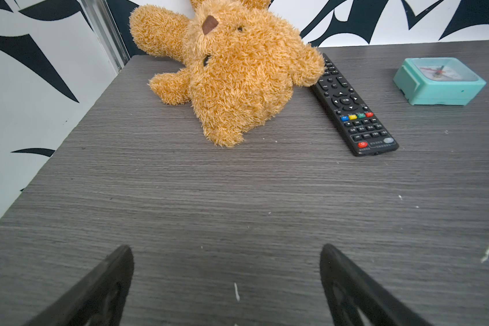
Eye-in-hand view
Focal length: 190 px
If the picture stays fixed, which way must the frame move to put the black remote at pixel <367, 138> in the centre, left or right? Right.
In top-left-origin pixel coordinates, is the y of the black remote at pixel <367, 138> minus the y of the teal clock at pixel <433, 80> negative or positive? Positive.
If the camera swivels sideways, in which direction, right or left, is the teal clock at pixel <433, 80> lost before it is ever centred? Left.
